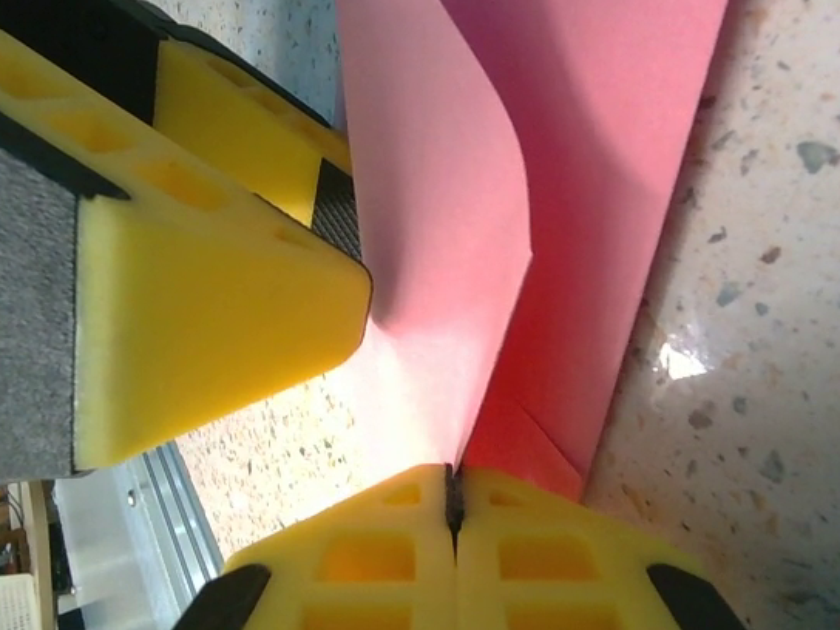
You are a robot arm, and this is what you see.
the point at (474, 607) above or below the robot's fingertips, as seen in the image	below
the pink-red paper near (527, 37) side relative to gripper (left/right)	right
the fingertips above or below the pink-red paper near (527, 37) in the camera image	below
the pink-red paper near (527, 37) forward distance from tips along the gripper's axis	3 cm
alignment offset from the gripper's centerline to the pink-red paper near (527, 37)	right 1 cm, up 6 cm
